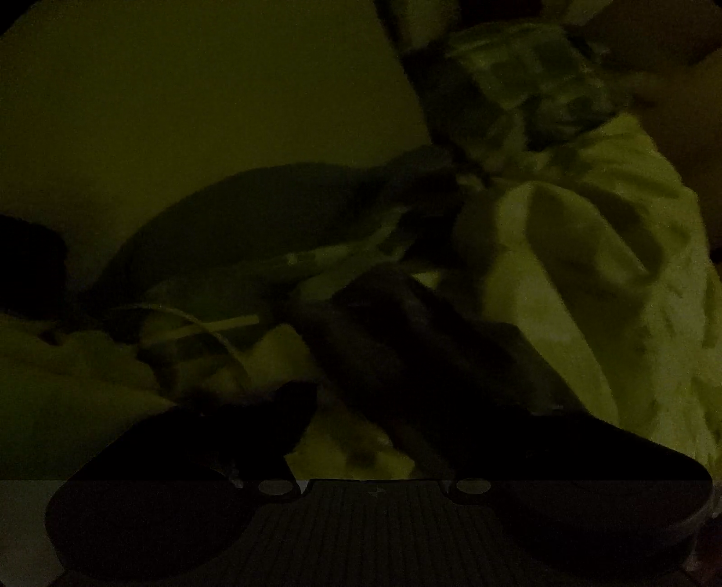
The photo places the spot at pixel (649, 310) at a depth of 16.9 cm.
In this image, the depth of the spot at pixel (370, 62) is roughly 26.0 cm.
The spot at pixel (453, 276) lies at roughly 19.9 cm from the camera.
The distance from the camera to the spot at pixel (286, 46) is 20.1 cm.
The camera sees the spot at pixel (383, 166) at a depth of 23.1 cm.
